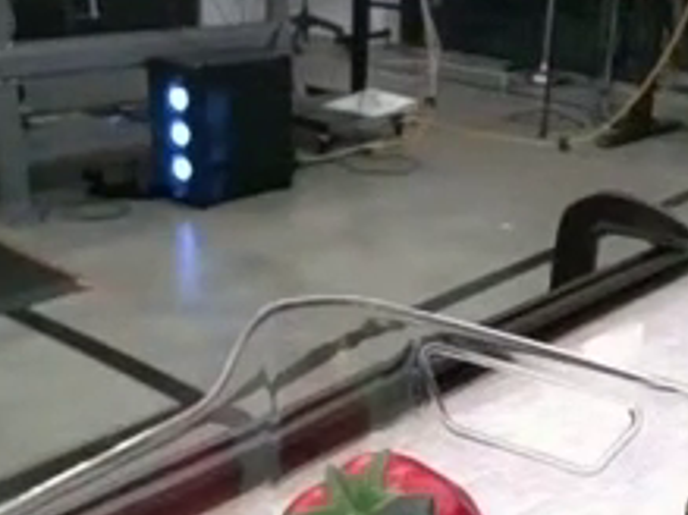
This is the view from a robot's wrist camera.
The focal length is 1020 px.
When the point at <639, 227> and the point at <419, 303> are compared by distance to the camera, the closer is the point at <639, 227>.
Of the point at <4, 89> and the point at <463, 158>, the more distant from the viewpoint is the point at <463, 158>.
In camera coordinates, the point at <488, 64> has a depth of 4.94 metres.
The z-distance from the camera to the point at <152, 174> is 3.48 metres.
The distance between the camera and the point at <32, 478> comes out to 1.87 metres.
